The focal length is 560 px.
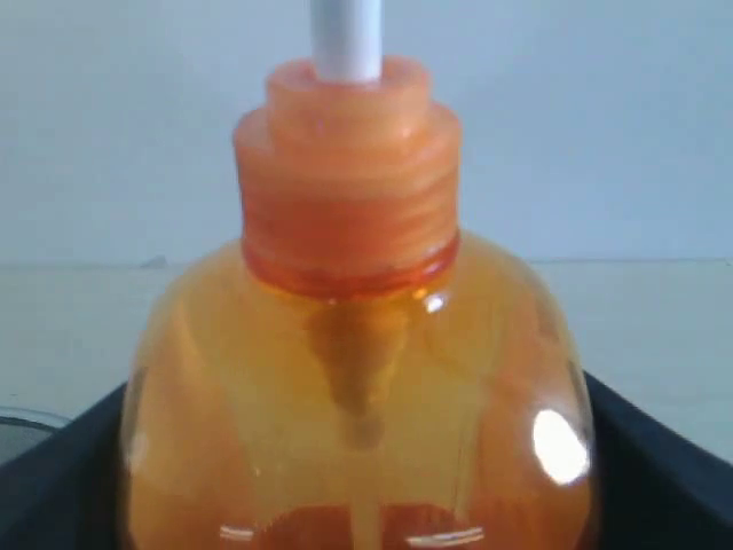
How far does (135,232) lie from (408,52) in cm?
27.4

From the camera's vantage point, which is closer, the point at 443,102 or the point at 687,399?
the point at 687,399

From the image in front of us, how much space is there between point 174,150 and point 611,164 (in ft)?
1.126

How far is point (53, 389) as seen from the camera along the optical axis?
370 millimetres

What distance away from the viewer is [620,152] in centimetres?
44.0

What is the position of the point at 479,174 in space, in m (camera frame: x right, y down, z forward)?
(0.092, -0.061, 0.452)

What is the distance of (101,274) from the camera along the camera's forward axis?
19.35 inches

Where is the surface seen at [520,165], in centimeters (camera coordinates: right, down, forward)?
(12.3, -6.7, 44.8)

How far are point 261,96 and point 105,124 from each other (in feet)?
0.405

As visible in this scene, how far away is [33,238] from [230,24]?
0.263 meters

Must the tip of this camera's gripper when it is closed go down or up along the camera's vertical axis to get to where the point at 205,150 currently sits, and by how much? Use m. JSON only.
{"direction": "up", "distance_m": 0.110}

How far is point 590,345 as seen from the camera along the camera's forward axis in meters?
0.391

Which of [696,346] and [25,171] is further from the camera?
[25,171]

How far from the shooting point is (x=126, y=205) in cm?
47.5

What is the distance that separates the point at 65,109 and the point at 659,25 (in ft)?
1.412

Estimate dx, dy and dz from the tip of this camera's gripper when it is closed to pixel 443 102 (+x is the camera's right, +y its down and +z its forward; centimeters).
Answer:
(5.9, -14.2, 30.0)

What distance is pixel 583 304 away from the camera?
0.431 meters

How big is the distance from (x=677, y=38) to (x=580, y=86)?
0.223ft

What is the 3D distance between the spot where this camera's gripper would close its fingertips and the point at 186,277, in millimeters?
376

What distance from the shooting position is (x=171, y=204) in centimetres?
47.3

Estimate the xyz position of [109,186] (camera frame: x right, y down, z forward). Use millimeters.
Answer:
(-209, -52, 465)

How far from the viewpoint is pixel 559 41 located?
394 millimetres

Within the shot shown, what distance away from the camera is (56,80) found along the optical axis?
1.372ft

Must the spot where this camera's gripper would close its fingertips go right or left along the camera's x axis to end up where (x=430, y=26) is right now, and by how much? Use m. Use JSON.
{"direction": "right", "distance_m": 0.045}
